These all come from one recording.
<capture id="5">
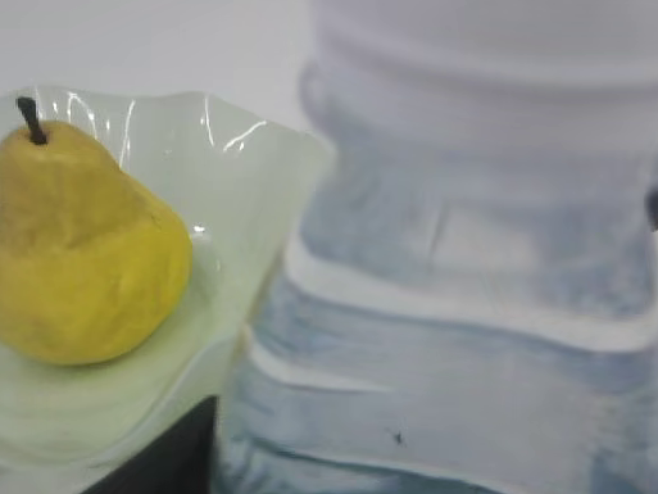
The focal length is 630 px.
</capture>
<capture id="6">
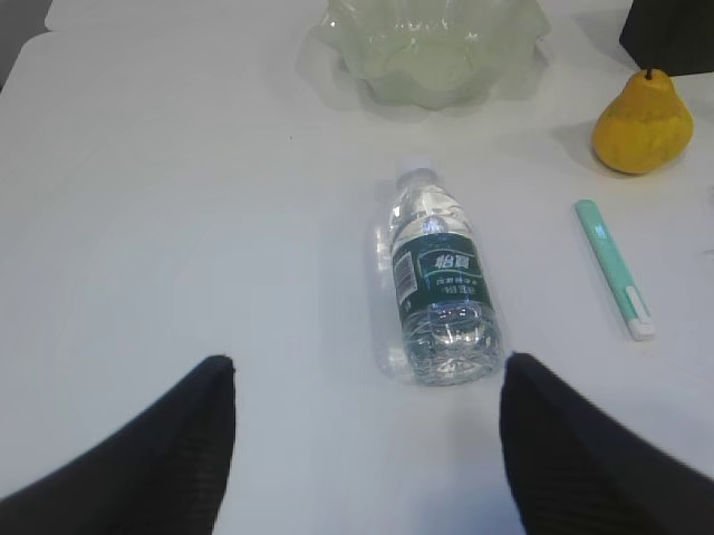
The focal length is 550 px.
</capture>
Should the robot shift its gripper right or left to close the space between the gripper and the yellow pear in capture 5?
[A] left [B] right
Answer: A
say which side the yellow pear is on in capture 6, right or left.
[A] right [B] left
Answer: A
